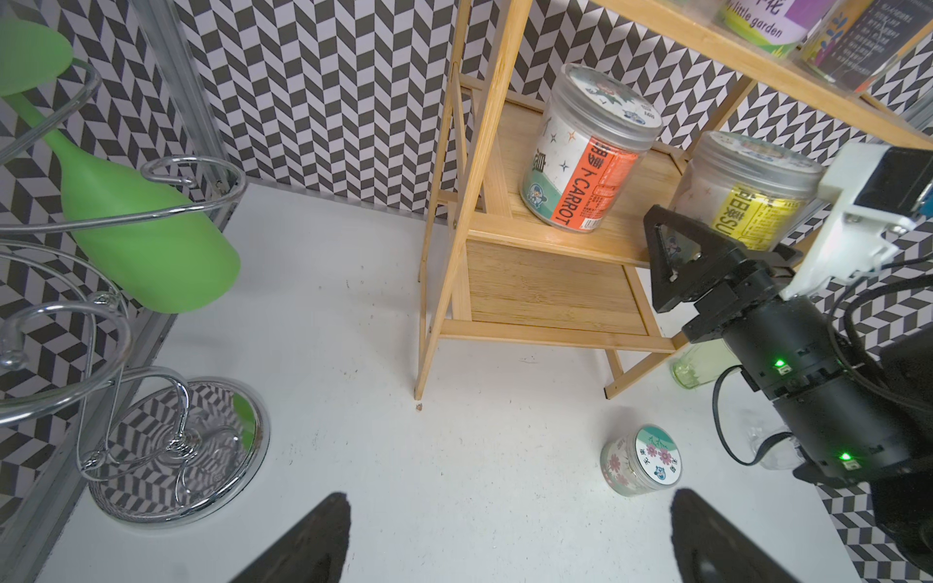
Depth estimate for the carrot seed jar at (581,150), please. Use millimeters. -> The carrot seed jar at (581,150) sits about 227 millimeters away.
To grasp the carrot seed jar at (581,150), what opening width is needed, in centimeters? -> Around 7.0 centimeters, I'd say.
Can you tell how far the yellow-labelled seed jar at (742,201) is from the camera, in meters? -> Roughly 0.240 meters from the viewpoint.
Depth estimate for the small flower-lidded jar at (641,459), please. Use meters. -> Roughly 0.445 meters.
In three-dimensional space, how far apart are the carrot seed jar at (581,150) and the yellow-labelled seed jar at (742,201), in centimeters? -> Around 12.4 centimeters.
